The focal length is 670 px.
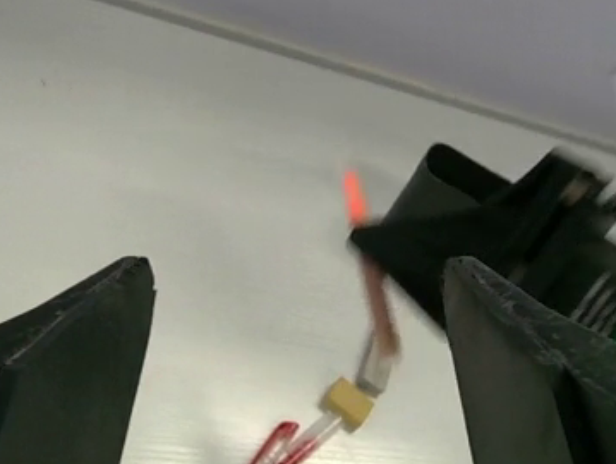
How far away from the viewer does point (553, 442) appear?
0.079m

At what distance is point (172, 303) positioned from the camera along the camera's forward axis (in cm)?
49.5

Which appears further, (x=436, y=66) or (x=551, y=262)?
(x=436, y=66)

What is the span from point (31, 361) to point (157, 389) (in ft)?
1.244

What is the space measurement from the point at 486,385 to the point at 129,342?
68 millimetres

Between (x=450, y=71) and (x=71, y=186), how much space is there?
468 millimetres

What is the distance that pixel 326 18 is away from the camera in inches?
28.67

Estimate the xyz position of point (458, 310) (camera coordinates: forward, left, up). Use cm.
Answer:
(13.3, -3.0, -1.5)

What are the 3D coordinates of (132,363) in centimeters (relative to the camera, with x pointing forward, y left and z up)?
(13.4, 3.4, -2.6)

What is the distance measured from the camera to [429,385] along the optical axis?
1.758ft

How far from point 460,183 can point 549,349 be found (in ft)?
1.652

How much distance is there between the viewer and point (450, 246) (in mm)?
325

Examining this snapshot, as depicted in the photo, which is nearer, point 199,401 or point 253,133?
point 199,401

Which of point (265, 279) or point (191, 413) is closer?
point (191, 413)

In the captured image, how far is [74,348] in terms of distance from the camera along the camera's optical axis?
10.4 centimetres

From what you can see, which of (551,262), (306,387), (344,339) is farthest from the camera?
(344,339)

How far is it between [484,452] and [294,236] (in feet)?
1.525

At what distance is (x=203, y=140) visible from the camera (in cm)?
60.3

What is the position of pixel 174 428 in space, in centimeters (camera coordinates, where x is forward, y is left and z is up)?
(44.3, 8.6, -12.7)

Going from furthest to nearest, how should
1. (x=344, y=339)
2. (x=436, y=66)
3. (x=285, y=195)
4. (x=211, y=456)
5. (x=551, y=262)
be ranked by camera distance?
(x=436, y=66)
(x=285, y=195)
(x=344, y=339)
(x=211, y=456)
(x=551, y=262)

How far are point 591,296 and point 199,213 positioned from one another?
13.56 inches

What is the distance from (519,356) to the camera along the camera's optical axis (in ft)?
0.303

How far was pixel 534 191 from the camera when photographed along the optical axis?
29.4 cm
